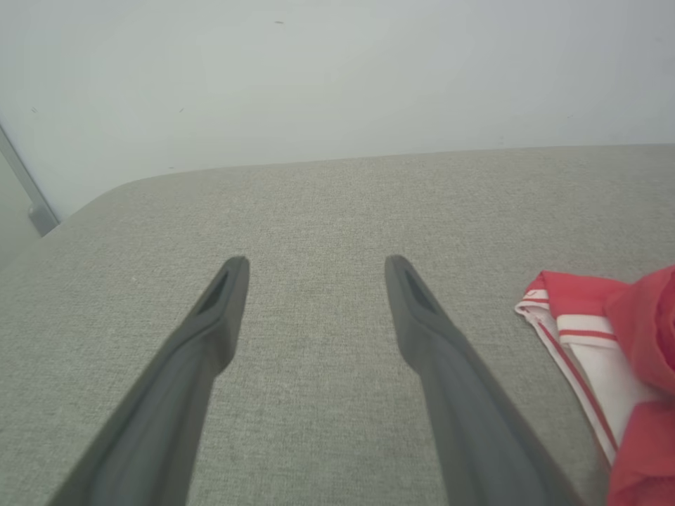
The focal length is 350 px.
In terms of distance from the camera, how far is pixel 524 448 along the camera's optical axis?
5.5cm

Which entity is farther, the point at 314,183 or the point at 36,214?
the point at 36,214

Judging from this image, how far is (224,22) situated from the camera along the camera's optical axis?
54.0 cm

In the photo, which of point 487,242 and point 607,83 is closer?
point 487,242

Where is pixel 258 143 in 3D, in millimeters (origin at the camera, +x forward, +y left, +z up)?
(662, 154, 214)

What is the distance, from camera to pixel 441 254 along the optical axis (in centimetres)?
26.8

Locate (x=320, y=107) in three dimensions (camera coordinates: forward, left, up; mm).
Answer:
(614, 29, 265)

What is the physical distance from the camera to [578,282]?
0.217 m

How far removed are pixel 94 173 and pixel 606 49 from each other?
3.286 feet

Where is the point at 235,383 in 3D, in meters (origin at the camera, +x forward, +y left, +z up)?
(0.202, 0.059, -0.076)

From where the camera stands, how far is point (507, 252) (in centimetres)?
26.2

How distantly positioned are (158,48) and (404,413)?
0.680 m

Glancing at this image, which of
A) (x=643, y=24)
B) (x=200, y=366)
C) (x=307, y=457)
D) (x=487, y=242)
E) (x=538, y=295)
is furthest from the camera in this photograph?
(x=643, y=24)

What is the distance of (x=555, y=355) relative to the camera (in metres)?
0.195

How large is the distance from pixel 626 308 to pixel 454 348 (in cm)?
16.9

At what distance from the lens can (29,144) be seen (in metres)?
0.695

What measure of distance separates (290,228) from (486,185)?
0.663ft

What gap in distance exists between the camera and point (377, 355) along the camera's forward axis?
20.8cm

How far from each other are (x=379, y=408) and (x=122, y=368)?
6.42 inches

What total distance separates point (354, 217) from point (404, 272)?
9.07 inches

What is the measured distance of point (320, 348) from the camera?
0.215m

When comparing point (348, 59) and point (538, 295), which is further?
point (348, 59)

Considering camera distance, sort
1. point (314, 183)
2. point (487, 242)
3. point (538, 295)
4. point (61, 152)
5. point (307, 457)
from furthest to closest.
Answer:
point (61, 152) > point (314, 183) > point (487, 242) > point (538, 295) > point (307, 457)
